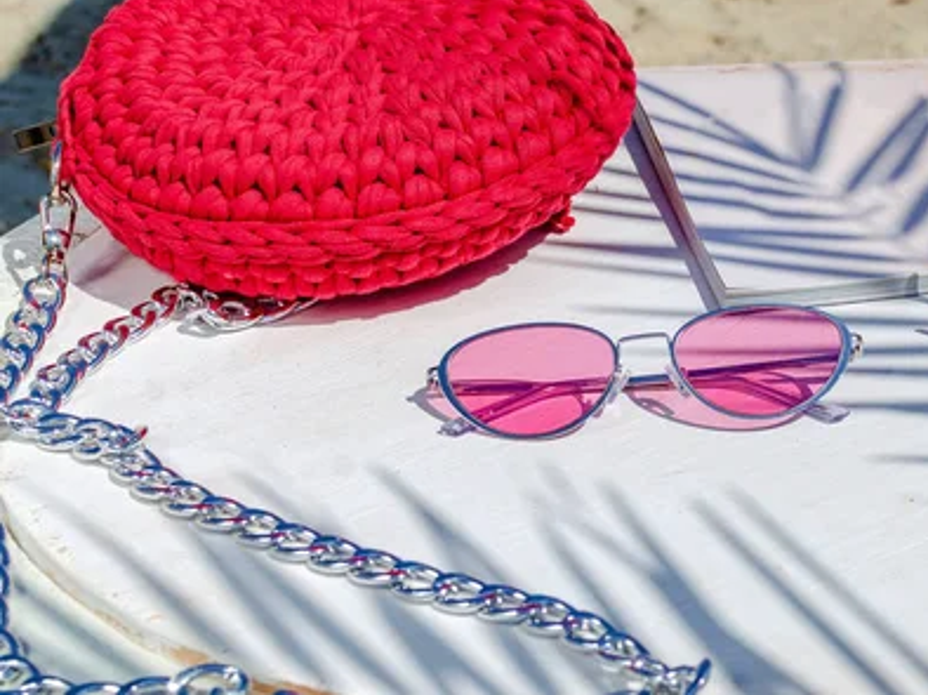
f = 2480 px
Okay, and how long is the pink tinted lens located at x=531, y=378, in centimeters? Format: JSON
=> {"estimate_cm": 5.5}
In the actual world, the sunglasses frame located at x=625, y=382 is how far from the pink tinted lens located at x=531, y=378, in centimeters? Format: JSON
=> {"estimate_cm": 3.2}
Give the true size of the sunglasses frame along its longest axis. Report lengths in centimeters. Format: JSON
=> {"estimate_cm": 14.4}
